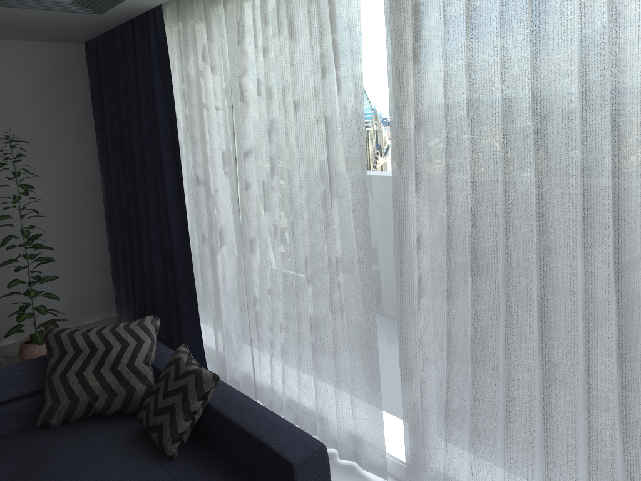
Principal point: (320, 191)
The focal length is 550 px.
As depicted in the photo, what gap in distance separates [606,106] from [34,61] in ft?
14.5

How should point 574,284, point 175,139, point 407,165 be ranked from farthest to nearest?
point 175,139, point 407,165, point 574,284

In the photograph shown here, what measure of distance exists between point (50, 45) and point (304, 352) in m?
3.43

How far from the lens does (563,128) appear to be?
5.66ft

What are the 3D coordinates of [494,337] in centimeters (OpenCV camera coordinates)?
(63, 53, 201)

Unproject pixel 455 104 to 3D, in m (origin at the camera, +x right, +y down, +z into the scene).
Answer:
(0.49, -0.31, 2.01)

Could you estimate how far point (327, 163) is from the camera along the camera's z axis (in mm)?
2667

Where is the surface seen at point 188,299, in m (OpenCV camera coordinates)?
(-0.93, 0.76, 3.89)

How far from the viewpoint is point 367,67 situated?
2523 millimetres

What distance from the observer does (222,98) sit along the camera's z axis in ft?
11.0

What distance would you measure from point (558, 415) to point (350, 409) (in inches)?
47.6

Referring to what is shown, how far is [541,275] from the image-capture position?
1768 mm

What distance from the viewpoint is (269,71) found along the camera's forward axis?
2.87m

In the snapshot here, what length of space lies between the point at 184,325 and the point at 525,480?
2602mm

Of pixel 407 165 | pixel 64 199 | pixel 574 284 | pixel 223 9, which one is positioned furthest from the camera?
pixel 64 199

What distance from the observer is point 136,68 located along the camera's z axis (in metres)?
4.04

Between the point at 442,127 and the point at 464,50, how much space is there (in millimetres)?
291

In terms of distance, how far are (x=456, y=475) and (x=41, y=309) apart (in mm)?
3183

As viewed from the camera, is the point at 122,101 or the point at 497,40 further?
the point at 122,101

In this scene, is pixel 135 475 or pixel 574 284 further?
pixel 135 475

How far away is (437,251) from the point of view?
2.15m

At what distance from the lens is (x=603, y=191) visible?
1654mm

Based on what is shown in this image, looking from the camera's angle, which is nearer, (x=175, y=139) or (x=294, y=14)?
(x=294, y=14)
